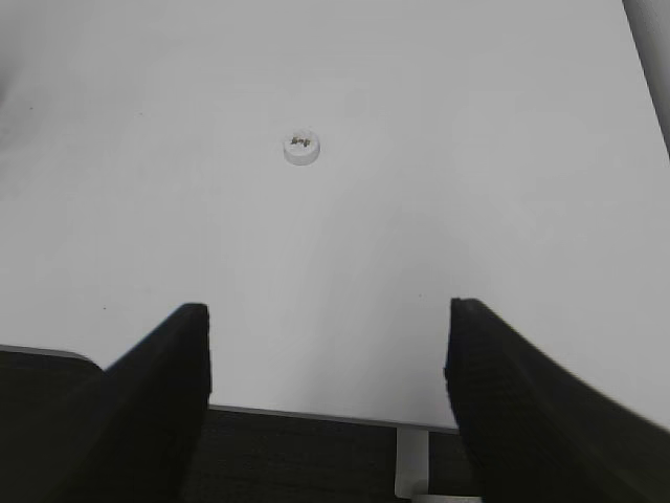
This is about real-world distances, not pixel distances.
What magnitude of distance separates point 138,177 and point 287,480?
36.80 inches

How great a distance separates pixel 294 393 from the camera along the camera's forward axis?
1.107 ft

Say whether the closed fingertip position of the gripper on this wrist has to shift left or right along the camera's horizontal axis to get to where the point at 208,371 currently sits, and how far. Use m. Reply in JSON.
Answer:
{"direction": "left", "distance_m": 0.028}

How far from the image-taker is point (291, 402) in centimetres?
33.5

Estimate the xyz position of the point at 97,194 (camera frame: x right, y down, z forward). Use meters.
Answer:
(-0.190, -0.030, 0.410)

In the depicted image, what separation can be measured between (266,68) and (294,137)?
0.312 ft

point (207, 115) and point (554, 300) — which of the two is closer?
point (554, 300)

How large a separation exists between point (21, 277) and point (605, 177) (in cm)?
46.2

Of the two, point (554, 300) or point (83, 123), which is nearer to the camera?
point (554, 300)

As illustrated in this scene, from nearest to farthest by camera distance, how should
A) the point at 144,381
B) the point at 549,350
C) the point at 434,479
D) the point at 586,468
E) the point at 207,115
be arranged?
the point at 586,468
the point at 144,381
the point at 549,350
the point at 207,115
the point at 434,479

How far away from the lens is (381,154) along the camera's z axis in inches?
17.30

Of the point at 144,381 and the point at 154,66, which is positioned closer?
the point at 144,381

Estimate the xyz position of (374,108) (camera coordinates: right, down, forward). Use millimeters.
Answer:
(33, -112, 465)

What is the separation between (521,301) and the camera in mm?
376

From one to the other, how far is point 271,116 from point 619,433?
16.51 inches

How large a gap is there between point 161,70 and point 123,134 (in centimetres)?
8.0

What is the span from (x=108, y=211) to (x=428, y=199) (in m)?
0.253

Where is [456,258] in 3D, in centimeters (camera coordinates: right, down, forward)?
(9.1, 2.0, 39.2)

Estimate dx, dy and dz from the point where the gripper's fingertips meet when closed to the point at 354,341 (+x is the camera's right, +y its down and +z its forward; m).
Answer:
(0.013, 0.050, 0.236)

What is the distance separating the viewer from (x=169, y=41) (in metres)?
0.500

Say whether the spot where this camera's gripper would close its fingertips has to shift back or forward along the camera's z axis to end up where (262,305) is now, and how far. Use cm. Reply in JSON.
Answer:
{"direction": "forward", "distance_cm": 24.6}

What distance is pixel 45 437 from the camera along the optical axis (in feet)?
0.227

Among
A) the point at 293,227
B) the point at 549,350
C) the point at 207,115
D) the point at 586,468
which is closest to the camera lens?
the point at 586,468

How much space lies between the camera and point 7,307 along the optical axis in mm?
360

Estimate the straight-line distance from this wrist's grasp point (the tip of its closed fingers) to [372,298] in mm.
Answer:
254

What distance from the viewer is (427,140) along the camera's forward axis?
0.449 meters

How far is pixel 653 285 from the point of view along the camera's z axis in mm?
386
